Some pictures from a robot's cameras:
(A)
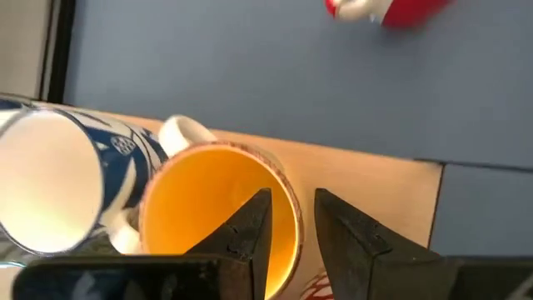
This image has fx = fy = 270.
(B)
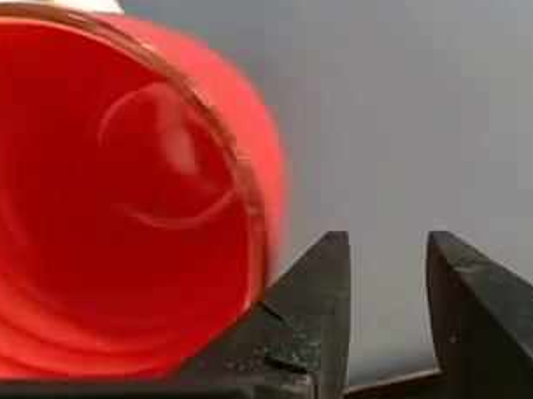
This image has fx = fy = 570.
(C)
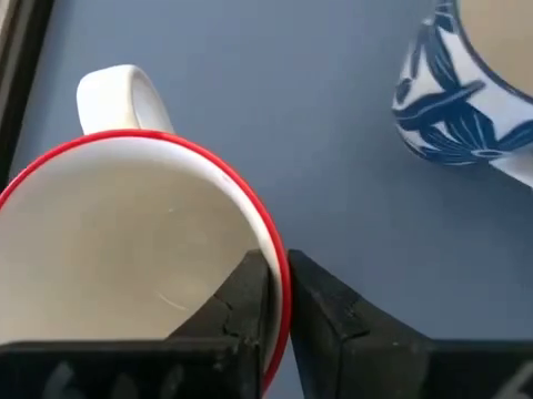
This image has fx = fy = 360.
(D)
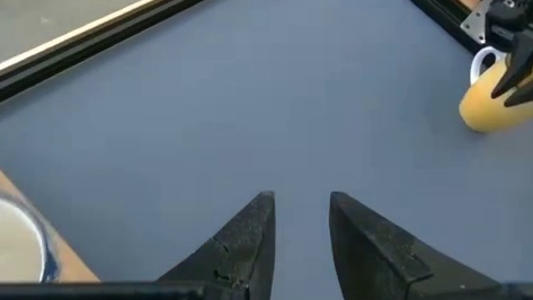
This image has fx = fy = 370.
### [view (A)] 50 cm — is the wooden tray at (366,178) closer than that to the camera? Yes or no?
Yes

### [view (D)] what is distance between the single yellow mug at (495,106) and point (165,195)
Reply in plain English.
Measured in 3D, the distance from the single yellow mug at (495,106) to point (165,195) is 44.3 cm.

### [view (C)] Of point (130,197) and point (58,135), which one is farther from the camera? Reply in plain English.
As for point (58,135) and point (130,197), the farther away is point (58,135).

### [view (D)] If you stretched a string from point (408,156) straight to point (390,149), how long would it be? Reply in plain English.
The distance separating point (408,156) and point (390,149) is roughly 2.7 cm.

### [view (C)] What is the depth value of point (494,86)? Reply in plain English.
The distance from the camera to point (494,86) is 12.2 cm.

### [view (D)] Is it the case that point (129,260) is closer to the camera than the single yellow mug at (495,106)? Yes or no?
Yes

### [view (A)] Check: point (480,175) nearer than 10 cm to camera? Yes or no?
No

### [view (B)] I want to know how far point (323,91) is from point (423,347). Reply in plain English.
The real-world distance between point (323,91) and point (423,347) is approximately 11.6 cm.

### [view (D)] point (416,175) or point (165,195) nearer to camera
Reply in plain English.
Between point (416,175) and point (165,195), the one that comes first in depth is point (165,195).

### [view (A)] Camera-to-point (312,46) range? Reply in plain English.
The distance from the camera to point (312,46) is 26.7 cm.

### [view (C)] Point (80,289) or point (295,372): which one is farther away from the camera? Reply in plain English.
Comparing point (80,289) with point (295,372), the object at greater depth is point (295,372).

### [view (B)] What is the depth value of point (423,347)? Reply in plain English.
From the lens, point (423,347) is about 23.8 cm away.

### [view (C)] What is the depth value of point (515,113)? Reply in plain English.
Relative to the camera, point (515,113) sits at a depth of 12.6 cm.

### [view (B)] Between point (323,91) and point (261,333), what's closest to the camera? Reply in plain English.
Depth-wise, of point (323,91) and point (261,333), the nearer is point (261,333).

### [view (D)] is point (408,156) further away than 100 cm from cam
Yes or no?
No

